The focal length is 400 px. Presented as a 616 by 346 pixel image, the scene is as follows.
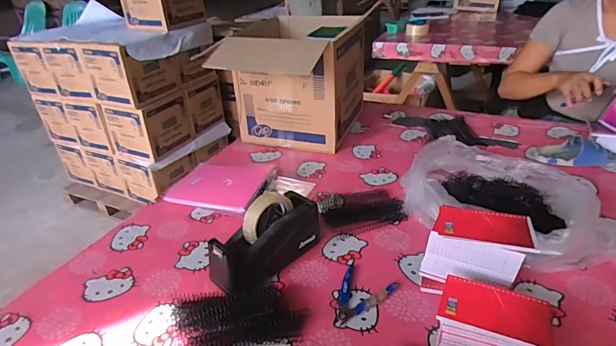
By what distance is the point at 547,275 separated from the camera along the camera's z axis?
2.183 feet

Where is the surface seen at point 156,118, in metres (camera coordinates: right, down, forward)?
(-0.824, -0.298, 2.193)

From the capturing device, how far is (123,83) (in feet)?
6.865

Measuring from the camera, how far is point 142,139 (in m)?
2.169

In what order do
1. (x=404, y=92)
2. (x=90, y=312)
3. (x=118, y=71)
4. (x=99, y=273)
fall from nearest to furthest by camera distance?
(x=90, y=312) < (x=99, y=273) < (x=118, y=71) < (x=404, y=92)

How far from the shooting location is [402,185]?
88.9 centimetres

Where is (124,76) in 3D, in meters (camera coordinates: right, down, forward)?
(-0.936, -0.491, 2.055)

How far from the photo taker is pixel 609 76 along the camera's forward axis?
1.141 m

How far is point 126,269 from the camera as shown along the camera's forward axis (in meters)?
0.749

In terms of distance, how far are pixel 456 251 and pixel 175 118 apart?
2.045 m

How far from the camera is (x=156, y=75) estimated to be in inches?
86.41

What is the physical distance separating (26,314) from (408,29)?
2.381m

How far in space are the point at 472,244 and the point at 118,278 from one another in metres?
0.609

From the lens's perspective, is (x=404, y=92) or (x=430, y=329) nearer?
(x=430, y=329)

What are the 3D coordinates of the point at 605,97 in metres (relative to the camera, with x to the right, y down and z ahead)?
(0.775, -0.195, 1.046)

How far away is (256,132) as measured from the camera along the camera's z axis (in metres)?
1.162

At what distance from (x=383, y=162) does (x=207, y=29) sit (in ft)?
6.320

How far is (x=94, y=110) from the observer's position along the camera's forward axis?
7.398 feet

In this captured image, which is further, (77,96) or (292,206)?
(77,96)

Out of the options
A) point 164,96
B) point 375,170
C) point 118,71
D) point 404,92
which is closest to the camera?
point 375,170

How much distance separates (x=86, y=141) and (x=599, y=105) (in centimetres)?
254.6

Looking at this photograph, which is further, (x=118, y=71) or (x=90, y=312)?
(x=118, y=71)

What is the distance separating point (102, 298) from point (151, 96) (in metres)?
1.692
